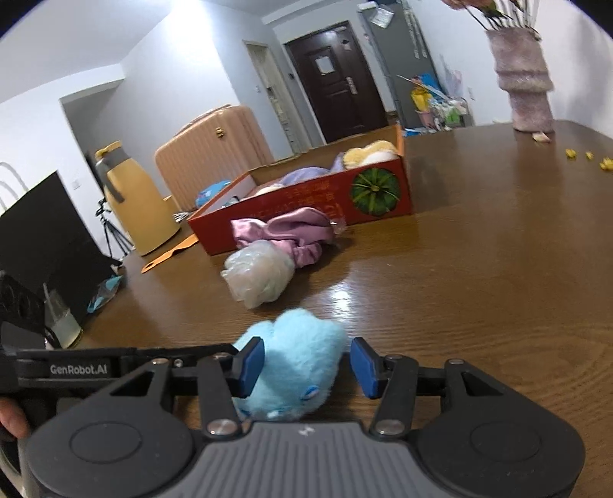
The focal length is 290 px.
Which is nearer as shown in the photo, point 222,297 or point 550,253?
point 550,253

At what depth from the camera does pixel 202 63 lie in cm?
221.5

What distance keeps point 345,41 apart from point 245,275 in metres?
4.933

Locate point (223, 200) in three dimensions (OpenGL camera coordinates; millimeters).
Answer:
(-154, 139, -495)

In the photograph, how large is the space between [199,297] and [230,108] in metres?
0.531

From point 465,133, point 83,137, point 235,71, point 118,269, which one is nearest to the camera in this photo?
point 465,133

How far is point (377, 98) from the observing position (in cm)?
388.3

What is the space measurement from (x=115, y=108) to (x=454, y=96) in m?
3.988

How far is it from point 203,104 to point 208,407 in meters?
3.292

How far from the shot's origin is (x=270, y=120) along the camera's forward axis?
305.0 centimetres

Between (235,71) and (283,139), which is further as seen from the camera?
(283,139)

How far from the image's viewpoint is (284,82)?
350.7 cm

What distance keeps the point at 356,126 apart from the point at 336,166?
14.950 feet

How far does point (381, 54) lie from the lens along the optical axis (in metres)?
2.187

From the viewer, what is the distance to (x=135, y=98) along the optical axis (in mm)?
2565

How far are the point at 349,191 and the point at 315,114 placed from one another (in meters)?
4.801

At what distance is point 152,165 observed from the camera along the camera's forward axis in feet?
10.332

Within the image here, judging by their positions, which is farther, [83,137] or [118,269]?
[83,137]

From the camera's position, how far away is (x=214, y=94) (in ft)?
7.981

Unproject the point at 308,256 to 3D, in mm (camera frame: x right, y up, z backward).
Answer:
(1, 21, -293)

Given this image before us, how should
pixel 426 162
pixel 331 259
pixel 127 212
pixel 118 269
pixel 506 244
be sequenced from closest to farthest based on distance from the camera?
pixel 506 244 → pixel 331 259 → pixel 426 162 → pixel 127 212 → pixel 118 269

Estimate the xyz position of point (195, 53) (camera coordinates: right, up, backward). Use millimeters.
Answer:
(-1181, 2360, -2147)

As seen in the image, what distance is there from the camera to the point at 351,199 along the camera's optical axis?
319 millimetres
